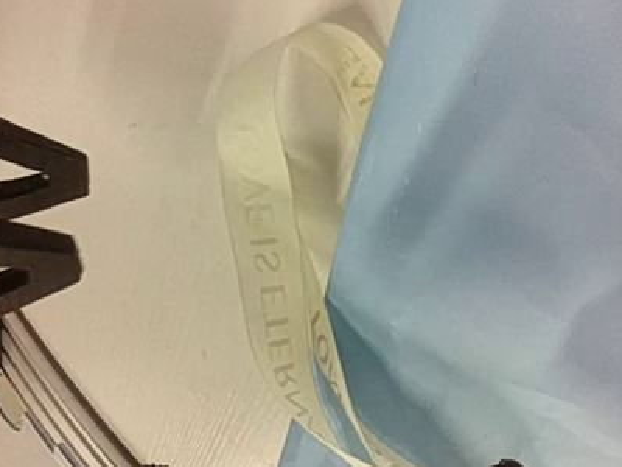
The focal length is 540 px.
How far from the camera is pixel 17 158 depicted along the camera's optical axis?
0.163 meters

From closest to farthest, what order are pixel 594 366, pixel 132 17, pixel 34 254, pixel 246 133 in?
pixel 594 366
pixel 34 254
pixel 246 133
pixel 132 17

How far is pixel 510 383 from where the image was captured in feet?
0.378

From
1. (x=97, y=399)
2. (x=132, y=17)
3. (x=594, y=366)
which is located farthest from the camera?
(x=97, y=399)

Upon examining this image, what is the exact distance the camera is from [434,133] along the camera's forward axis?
0.394 feet

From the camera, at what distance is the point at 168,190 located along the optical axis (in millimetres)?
238

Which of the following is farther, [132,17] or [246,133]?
[132,17]

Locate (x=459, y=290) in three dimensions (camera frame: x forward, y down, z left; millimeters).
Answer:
(123, 13, -35)

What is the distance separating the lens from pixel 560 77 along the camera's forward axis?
0.093 metres

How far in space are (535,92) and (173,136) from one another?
6.58 inches

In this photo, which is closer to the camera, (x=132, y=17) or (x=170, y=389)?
(x=132, y=17)

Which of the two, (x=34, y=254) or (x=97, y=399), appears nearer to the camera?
(x=34, y=254)

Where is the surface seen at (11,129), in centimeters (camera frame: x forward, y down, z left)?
(15.8, -3.4, 10.0)

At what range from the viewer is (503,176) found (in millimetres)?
109

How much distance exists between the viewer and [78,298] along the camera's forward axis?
0.315 m

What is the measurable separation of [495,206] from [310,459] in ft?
0.361

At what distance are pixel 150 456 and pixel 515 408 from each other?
273 millimetres

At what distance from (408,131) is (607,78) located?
0.167ft

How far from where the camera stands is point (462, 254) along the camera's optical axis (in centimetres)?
12.0

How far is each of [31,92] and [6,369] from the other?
0.250 m

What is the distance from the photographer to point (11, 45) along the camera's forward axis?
304mm

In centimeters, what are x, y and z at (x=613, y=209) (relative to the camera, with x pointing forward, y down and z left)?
(9.1, -0.4, -5.8)

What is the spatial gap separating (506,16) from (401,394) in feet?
0.323
